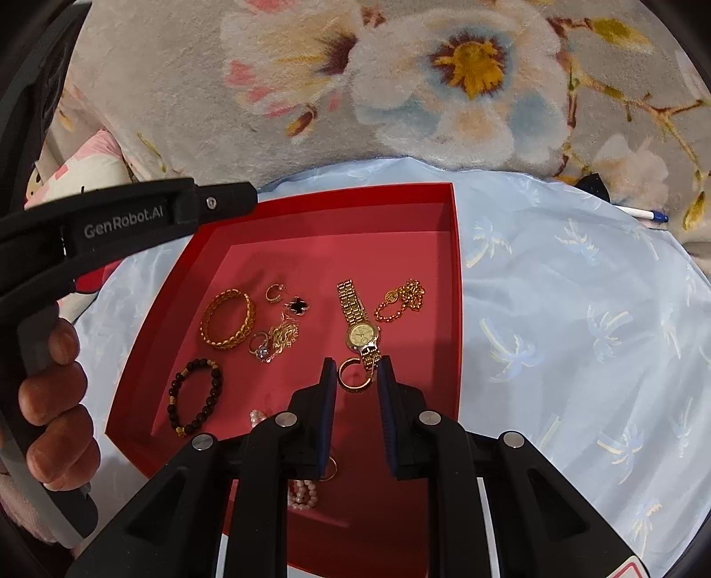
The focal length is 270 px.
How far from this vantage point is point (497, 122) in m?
0.21

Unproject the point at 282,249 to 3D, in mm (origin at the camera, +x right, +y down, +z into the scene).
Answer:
(-73, -48, 257)

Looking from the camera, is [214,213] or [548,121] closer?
[214,213]

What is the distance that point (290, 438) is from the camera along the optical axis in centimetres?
7.0

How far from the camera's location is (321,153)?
0.31m

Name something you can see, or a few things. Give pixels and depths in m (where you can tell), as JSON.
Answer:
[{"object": "bangle", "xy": [228, 319]}, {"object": "ring", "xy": [331, 468]}, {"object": "watch", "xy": [362, 331], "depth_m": 0.181}, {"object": "pearls", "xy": [302, 491], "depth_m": 0.130}, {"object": "red box", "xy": [457, 284], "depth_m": 0.135}]

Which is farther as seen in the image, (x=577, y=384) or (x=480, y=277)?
(x=480, y=277)

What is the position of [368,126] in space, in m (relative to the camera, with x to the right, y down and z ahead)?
(0.012, -0.190, 0.262)

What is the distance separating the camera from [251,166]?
345 millimetres

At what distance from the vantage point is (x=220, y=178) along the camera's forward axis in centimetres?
37.2

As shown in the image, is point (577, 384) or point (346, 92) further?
point (346, 92)

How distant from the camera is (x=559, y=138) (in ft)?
0.63

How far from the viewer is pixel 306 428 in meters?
0.07

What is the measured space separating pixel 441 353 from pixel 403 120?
23.5cm

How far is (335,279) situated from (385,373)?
125 mm

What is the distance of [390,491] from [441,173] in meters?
0.30

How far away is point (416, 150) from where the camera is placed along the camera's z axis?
273 mm

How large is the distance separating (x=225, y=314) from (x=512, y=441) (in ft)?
0.77
